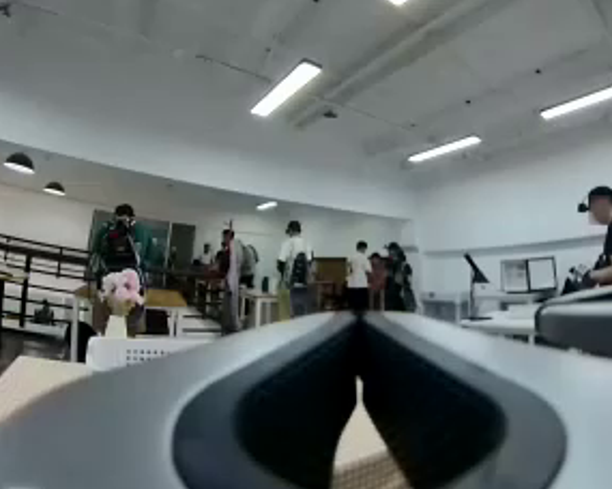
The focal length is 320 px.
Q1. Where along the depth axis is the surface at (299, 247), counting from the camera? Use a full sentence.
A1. The camera is separated from the surface at (299, 247) by 4.03 m.

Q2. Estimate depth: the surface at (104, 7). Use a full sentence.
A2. In this image, the depth of the surface at (104, 7) is roughly 2.69 m.

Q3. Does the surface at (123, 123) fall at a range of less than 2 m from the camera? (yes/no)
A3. no

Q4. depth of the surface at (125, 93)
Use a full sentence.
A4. Judging by eye, the surface at (125, 93) is 3.61 m from the camera.

